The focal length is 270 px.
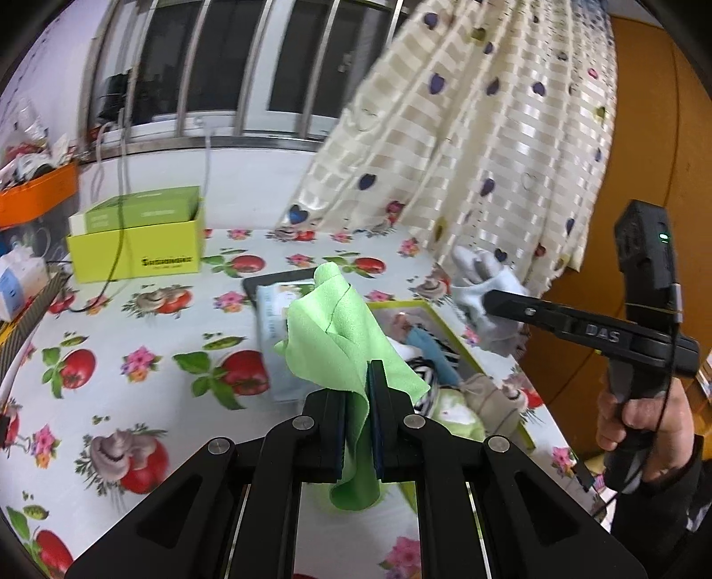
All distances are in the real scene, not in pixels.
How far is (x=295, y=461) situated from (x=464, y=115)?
67.4 centimetres

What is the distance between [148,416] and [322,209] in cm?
52.0

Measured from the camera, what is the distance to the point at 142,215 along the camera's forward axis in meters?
0.321

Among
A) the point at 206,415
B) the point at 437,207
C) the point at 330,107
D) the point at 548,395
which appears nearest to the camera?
the point at 206,415

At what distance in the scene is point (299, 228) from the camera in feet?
2.018

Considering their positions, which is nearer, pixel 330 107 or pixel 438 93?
pixel 438 93

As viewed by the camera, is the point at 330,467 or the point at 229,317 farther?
the point at 229,317

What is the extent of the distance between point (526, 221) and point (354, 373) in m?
0.836

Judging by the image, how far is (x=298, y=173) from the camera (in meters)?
0.549

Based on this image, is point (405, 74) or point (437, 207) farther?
point (437, 207)

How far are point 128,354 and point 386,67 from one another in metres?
0.667

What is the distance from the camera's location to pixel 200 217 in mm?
429

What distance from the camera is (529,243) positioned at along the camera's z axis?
0.734 metres

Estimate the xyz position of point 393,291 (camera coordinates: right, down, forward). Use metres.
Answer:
(0.073, -0.014, 0.501)

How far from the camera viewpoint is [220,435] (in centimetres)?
21.7

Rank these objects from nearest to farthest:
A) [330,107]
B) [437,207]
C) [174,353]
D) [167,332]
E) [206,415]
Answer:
1. [206,415]
2. [174,353]
3. [167,332]
4. [330,107]
5. [437,207]

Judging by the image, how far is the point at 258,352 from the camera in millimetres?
315

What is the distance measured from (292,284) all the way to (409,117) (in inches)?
16.37

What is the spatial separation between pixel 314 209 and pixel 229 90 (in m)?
0.368

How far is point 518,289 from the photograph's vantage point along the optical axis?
18.2 centimetres

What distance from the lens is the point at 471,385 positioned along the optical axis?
0.280m

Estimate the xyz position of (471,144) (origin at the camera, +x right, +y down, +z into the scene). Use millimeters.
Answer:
(294, -384, 559)

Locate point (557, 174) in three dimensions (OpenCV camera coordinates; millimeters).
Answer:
(646, -395, 624)
